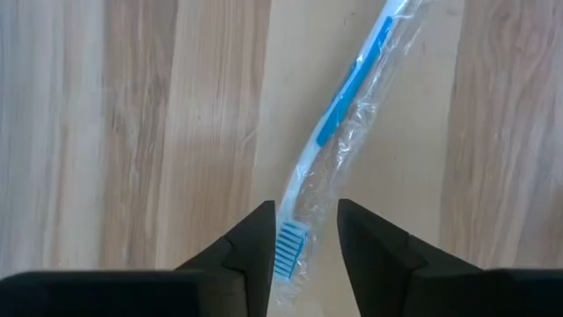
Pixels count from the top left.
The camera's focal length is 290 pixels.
what depth is pixel column 427, row 135 at
Answer in cm.

13.2 cm

Depth order question: does pixel column 358, row 239 come after pixel column 317, row 188 going away from the camera?

no

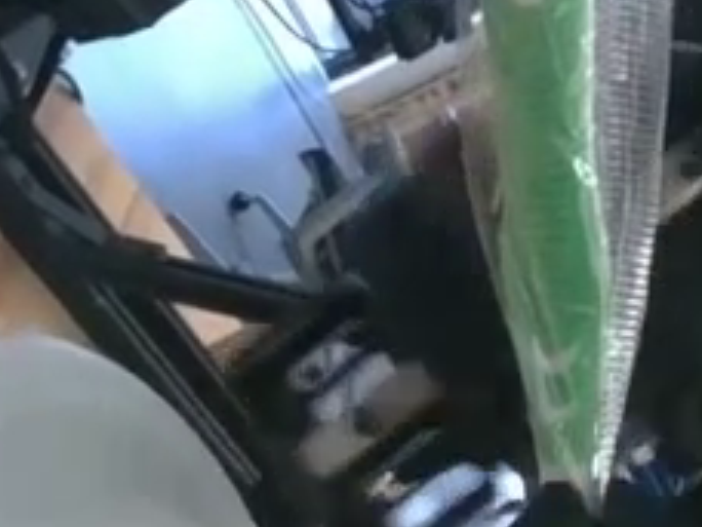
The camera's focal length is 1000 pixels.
what depth is pixel column 629, row 503 at
Answer in cm.

9.3 cm

Depth order question: does pixel column 127, row 399 come after pixel column 143, row 291 going away from the camera?

no

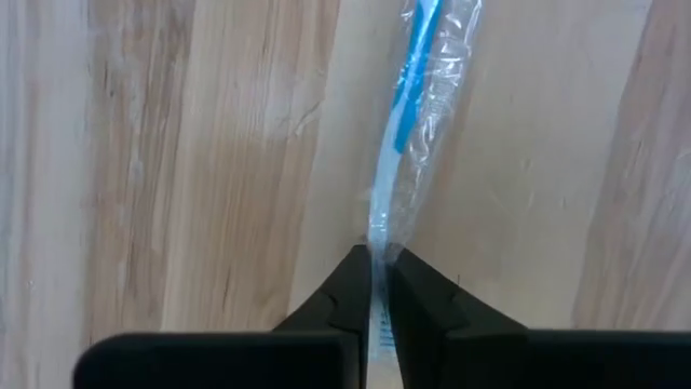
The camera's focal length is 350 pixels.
what depth is pixel column 161, row 158 at
Answer in cm.

11.3 cm

